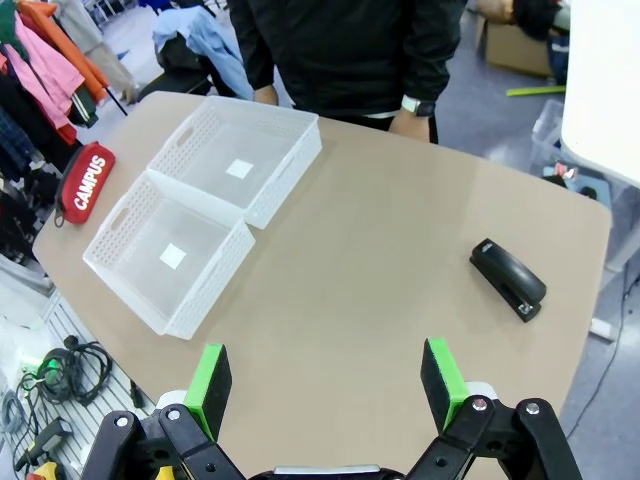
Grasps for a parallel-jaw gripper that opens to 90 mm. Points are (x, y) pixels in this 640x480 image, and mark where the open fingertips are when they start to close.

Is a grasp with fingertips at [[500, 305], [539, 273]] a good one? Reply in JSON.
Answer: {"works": true}

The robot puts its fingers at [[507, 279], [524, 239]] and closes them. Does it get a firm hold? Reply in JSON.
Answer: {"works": false, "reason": "finger_hits_object"}

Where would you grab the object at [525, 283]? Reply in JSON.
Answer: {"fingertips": [[481, 286], [519, 251]]}

